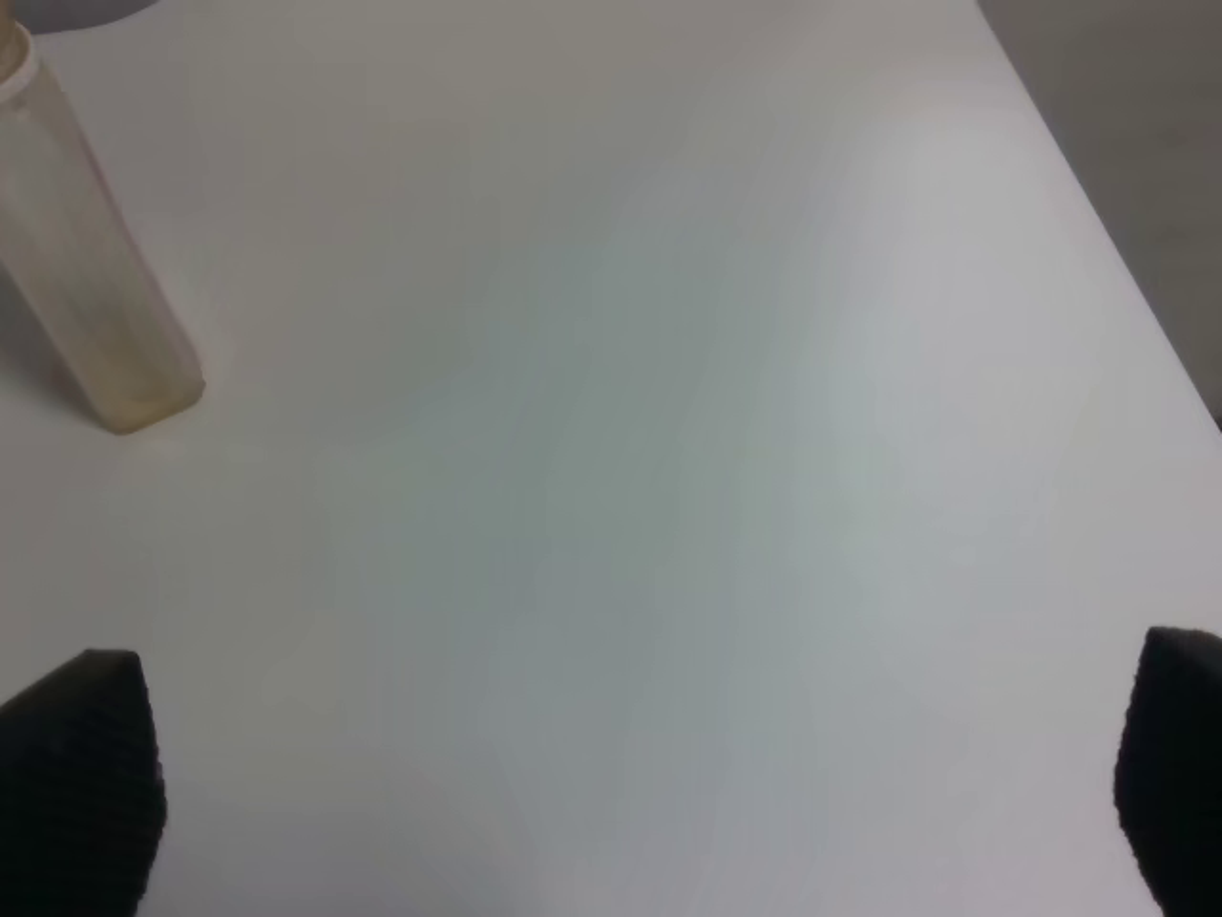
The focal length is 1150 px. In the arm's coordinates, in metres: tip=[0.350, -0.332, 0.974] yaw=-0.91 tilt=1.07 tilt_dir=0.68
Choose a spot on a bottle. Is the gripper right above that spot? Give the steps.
Bottle: at (73, 262)
Going straight down, the gripper lands: below the image
Gap right in the image ≈ -0.211 m
Gap up in the image ≈ 0.288 m
Image right, in the arm's axes = (cos(yaw), sin(yaw)) = (cos(-0.91), sin(-0.91)) = (0.614, -0.790)
Image up, in the arm's axes = (-sin(yaw), cos(yaw)) = (0.790, 0.614)
Move = gap right × image right + gap up × image up = -0.211 × (0.614, -0.790) + 0.288 × (0.790, 0.614) = (0.098, 0.344) m
Goal = tip + move = (0.350, -0.332) + (0.098, 0.344) = (0.448, 0.012) m
Length of the move = √(0.098² + 0.344²) = 0.358 m
Lined up (within 0.02 m)? 0.358 ≥ 0.02, so no
